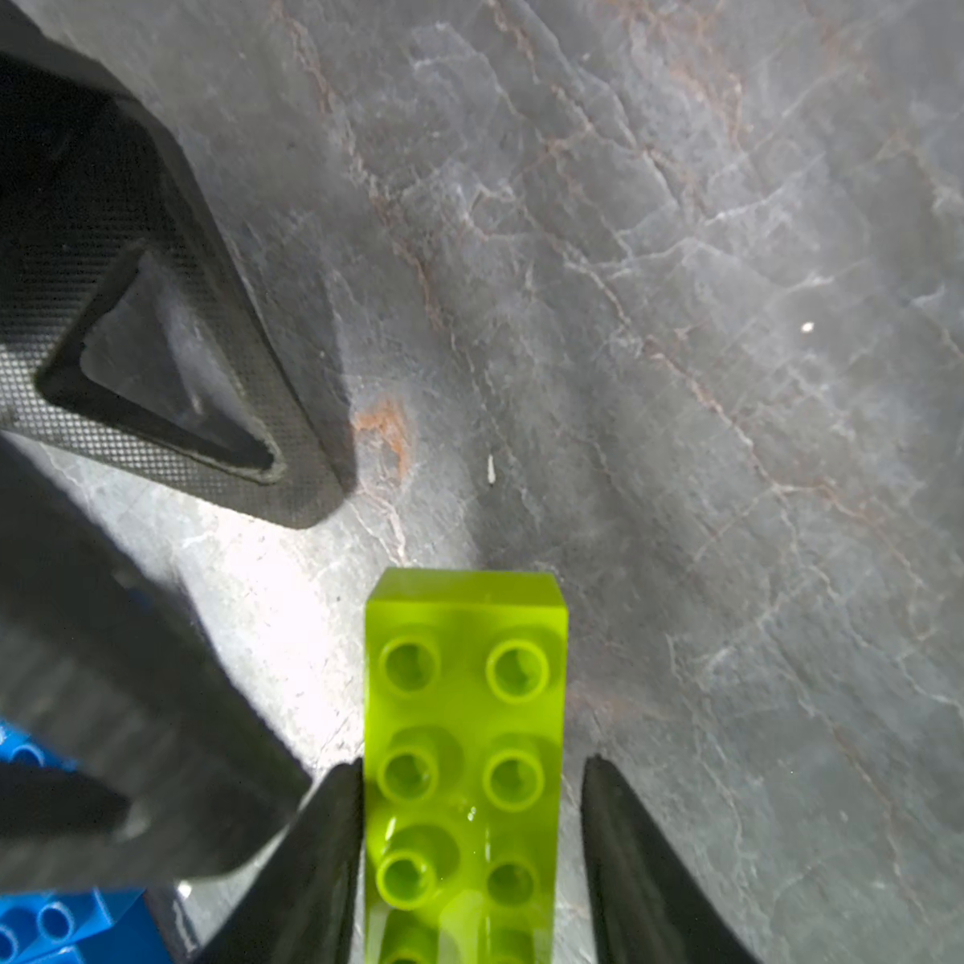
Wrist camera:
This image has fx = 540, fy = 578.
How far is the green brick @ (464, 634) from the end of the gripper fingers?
3.1 centimeters
